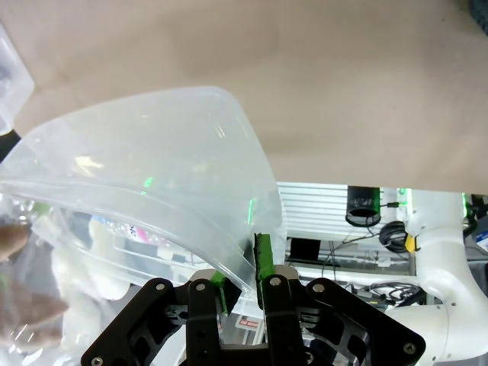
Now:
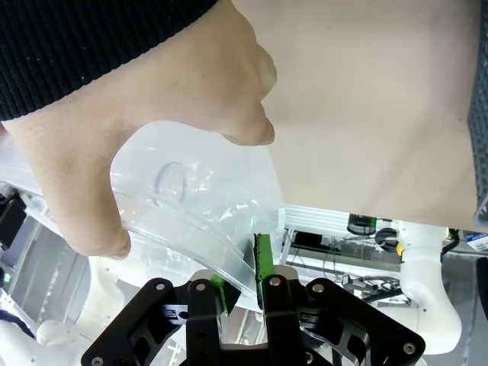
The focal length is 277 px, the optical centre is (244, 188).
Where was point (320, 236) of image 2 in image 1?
[318, 242]
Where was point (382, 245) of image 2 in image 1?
[387, 246]
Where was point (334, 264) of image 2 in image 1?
[334, 273]
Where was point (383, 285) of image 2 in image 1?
[392, 294]
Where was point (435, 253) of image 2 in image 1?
[456, 233]
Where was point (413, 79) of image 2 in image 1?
out of view
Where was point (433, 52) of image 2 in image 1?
out of view
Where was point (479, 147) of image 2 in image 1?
out of view
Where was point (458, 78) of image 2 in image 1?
out of view
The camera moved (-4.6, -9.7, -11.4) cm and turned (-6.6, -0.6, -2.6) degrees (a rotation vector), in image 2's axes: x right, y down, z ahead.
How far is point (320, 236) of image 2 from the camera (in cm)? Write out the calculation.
In image 1: (318, 242)
Lens distortion: small
Without the rotation = (318, 242) rotated by (6.6, 0.6, 2.6) degrees = (318, 213)
Parallax in y = 213 - 236 = -23 px
Pixels from centre = 213 - 188 = 25 px
Depth = (focal length * move down - pixels from centre * move ahead) / parallax = (277 * (-9.7) - 25 * (-11.4)) / (-23) = (-2686.9 - (-285)) / (-23) = -2401.9 / (-23) = 104.4 cm
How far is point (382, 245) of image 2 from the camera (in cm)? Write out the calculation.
In image 1: (387, 246)
Lens distortion: too large to triangulate
Depth: about 91.3 cm
